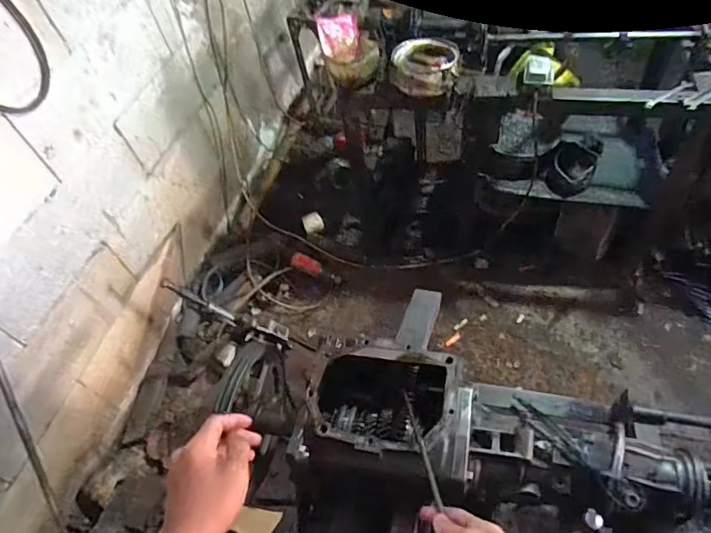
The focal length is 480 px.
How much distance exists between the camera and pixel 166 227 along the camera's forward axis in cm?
166.4

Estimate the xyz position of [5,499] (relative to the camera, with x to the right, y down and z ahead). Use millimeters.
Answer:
(-829, 557, 1242)

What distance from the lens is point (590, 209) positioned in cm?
155.2

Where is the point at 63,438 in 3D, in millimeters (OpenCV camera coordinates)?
(-773, 461, 1375)

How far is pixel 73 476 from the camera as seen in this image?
1423 mm

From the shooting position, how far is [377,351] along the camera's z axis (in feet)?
2.272

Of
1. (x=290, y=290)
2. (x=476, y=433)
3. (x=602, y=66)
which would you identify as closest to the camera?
(x=476, y=433)

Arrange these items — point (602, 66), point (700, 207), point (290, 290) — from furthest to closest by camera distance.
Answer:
1. point (602, 66)
2. point (290, 290)
3. point (700, 207)

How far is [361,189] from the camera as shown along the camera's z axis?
1932 millimetres

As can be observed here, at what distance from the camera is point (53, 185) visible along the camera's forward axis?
1.260 m

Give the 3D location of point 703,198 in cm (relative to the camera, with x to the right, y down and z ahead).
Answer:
(106.0, -20.7, 137.1)

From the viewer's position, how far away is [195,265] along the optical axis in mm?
1816

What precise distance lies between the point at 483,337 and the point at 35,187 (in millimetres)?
1296

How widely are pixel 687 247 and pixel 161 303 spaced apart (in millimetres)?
1731

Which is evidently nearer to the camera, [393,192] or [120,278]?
[120,278]

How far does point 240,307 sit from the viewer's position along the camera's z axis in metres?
1.745

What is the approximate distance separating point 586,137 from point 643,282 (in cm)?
54.5

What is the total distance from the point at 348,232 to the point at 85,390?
1.004 metres

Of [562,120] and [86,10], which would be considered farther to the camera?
[562,120]

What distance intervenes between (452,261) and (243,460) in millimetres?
1325

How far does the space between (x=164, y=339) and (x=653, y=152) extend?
1.811 meters

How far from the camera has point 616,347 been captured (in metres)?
1.500
